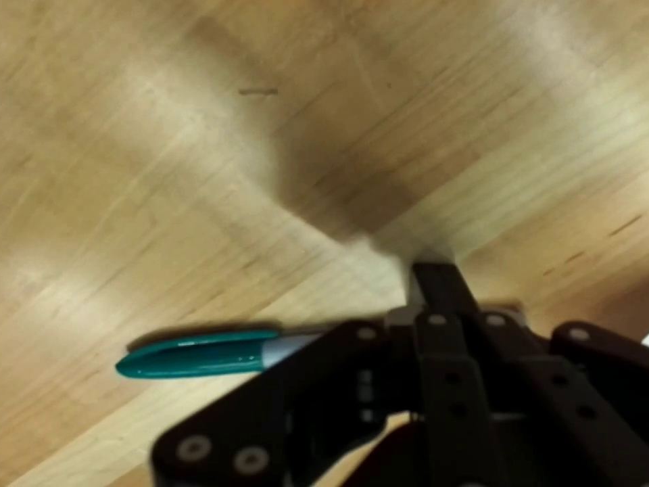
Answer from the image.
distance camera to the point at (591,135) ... 14.1 centimeters
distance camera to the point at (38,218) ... 16.0 centimeters
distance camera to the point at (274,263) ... 16.5 centimeters
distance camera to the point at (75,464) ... 21.2 centimeters
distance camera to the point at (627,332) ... 17.3 centimeters
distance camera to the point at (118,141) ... 14.7 centimeters
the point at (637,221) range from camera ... 15.4 centimeters
